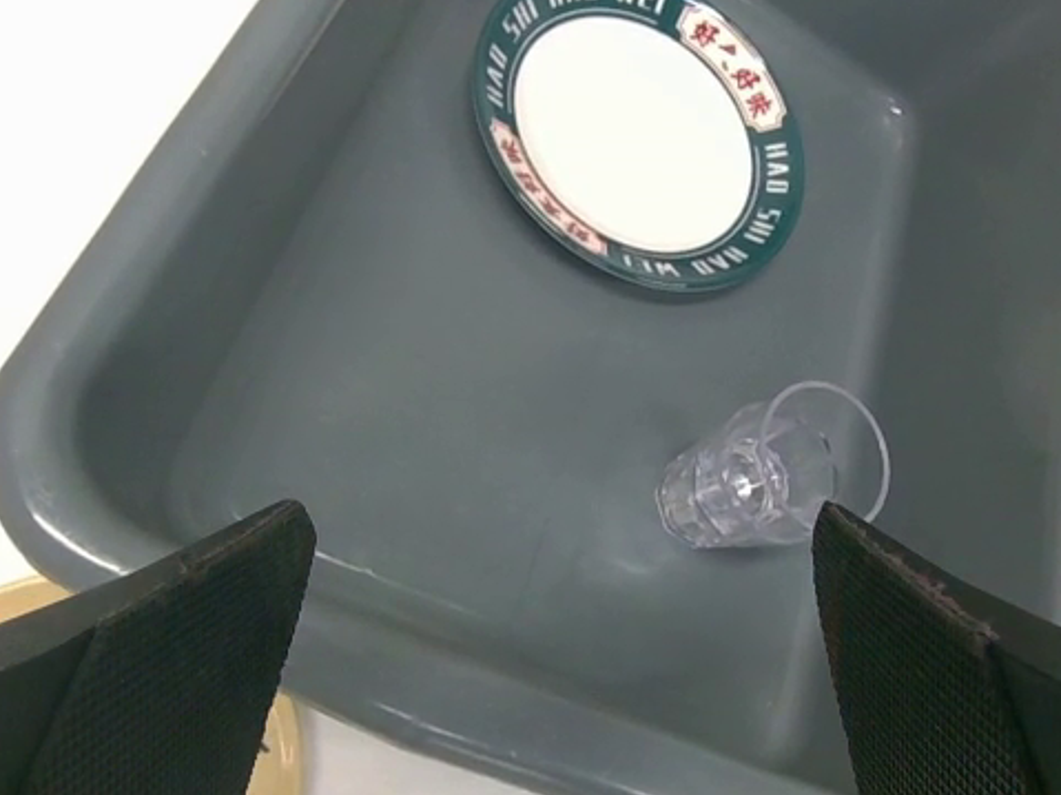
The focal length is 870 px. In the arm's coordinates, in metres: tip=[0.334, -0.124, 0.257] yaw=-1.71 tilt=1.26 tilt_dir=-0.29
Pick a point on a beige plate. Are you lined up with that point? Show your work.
Beige plate: pixel (273, 791)
Where the gripper would land if lowered straight down: (334, 643)
Offset right in the image ~ -0.018 m
Offset up in the image ~ -0.056 m
Image right, in the arm's axes = (cos(yaw), sin(yaw)) = (cos(-1.71), sin(-1.71)) = (-0.139, -0.990)
Image up, in the arm's axes = (-sin(yaw), cos(yaw)) = (0.990, -0.139)
Move = offset right * image right + offset up * image up = -0.018 * (-0.139, -0.990) + (-0.056) * (0.990, -0.139) = (-0.053, 0.026) m
Target = tip + move = (0.334, -0.124) + (-0.053, 0.026) = (0.281, -0.098) m
Distance to move = sqrt((-0.053)**2 + 0.026**2) = 0.059 m
Lined up (within 0.02 m)? 0.059 >= 0.02, so no
